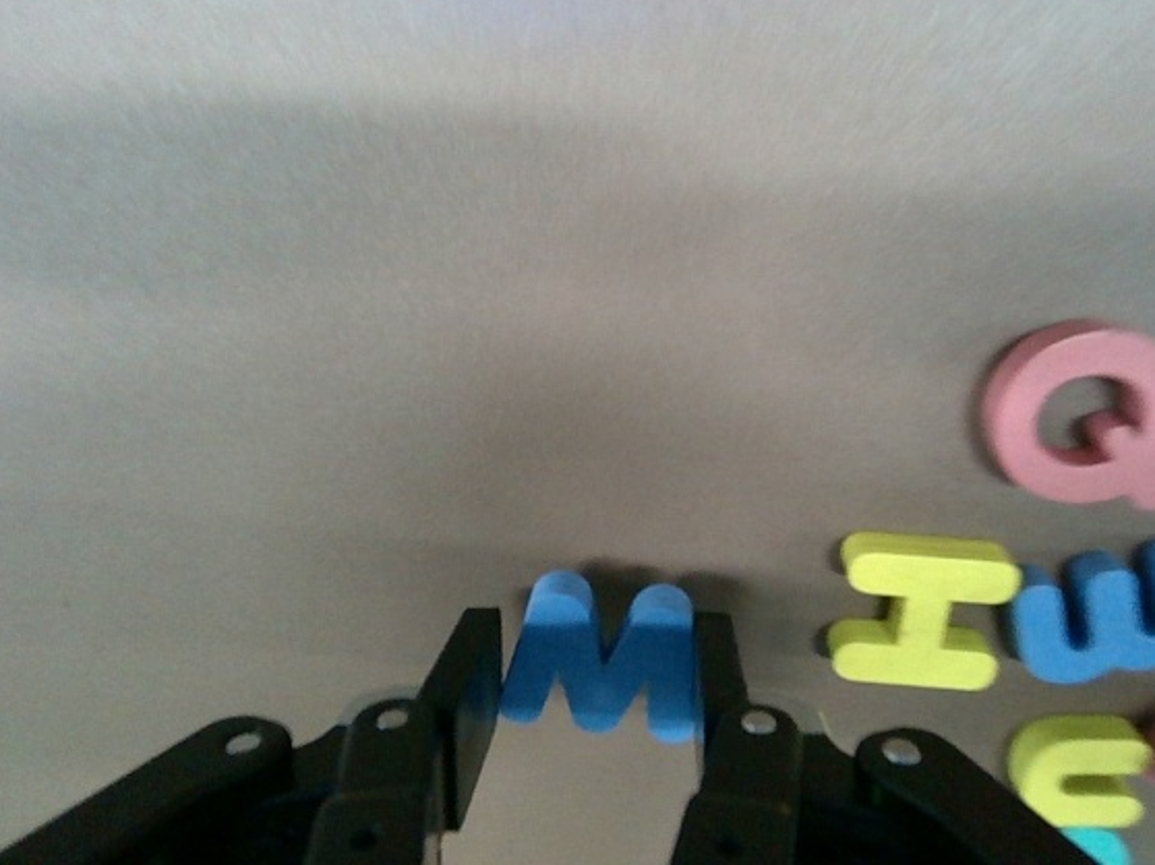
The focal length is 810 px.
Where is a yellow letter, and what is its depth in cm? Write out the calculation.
Position in the image: (1079, 768)
Edges: (1007, 771), (1143, 771)
Apparent size = 1143 − 1007 = 136 px
Actual size ≈ 2.7 cm
Depth = focal length × actual size / apparent size = 810 × 2.7 / 136 = 16.1 cm
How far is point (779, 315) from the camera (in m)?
0.144
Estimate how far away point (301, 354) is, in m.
0.151
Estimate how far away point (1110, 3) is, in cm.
12.5
